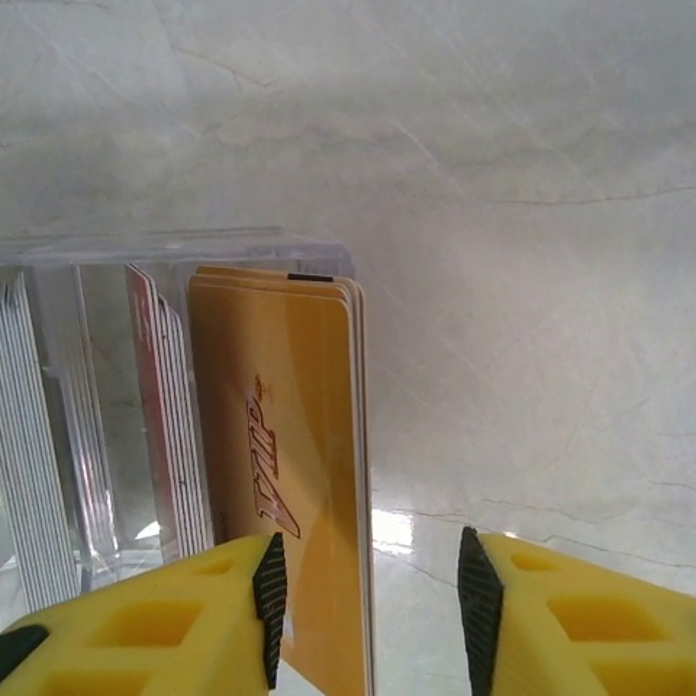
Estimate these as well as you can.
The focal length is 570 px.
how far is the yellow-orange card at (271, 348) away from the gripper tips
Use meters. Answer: 0.040 meters
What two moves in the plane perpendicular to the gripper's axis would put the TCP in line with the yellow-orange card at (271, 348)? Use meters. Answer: left by 0.018 meters; up by 0.028 meters
